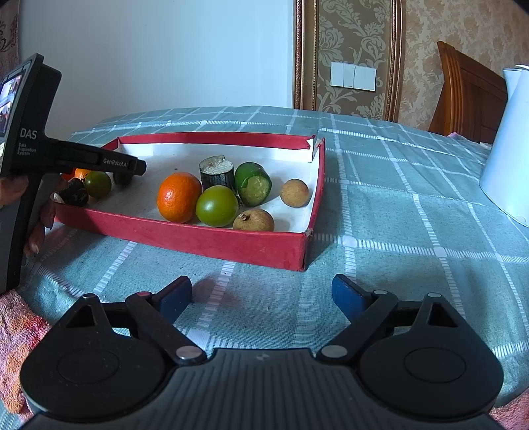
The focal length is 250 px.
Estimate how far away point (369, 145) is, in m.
0.39
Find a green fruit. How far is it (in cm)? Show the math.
Position in the image: (252, 181)
Edge pixels: (242, 163), (262, 202)
Span in the image = sqrt((262 - 242)^2 + (202 - 163)^2) = 44 px
Physical span: about 4.2 cm
Depth = focal length * physical span / span in the image = 250 * 4.2 / 44 = 23.9 cm
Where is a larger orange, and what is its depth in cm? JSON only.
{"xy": [181, 190], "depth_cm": 19.0}
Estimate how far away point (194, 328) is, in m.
0.13
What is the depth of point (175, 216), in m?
0.19
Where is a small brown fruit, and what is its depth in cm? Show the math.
Position in the image: (252, 220)
Edge pixels: (234, 219), (273, 219)
Span in the image = 273 - 234 = 39 px
Physical span: about 2.9 cm
Depth = focal length * physical span / span in the image = 250 * 2.9 / 39 = 18.6 cm
